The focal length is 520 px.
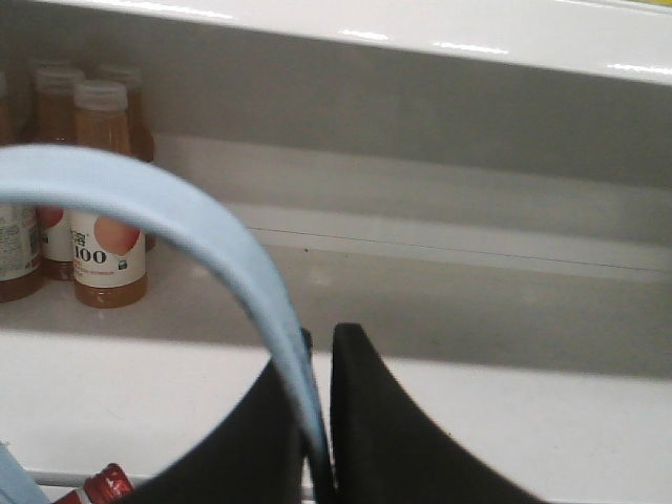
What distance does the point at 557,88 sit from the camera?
22.63 inches

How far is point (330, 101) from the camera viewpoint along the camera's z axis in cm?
57.6

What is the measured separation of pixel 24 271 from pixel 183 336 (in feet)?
0.509

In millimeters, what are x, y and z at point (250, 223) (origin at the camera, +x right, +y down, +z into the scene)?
(-91, -7, 639)

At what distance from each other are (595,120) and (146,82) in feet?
1.643

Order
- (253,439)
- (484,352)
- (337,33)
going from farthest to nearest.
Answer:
(484,352) > (337,33) > (253,439)

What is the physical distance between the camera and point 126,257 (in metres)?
0.463

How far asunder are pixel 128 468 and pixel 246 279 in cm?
29.5

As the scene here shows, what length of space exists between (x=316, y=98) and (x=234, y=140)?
105 mm

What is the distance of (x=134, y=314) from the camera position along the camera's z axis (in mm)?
452

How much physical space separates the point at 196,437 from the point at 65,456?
79 mm

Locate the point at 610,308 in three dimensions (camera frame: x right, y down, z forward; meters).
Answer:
(0.336, 0.093, 0.616)

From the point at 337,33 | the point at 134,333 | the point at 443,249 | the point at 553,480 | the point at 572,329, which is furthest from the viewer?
the point at 443,249

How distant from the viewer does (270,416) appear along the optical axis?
7.8 centimetres

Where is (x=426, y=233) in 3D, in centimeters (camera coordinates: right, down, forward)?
(12.8, 0.6, 65.0)

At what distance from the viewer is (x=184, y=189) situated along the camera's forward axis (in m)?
0.090

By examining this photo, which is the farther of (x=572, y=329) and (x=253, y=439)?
(x=572, y=329)

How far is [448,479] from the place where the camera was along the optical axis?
6.3 cm

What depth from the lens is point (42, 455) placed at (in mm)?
320

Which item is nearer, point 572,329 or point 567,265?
point 572,329

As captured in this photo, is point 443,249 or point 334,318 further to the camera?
point 443,249

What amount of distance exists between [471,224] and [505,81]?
0.567ft

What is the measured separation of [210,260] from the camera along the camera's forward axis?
8.2 cm
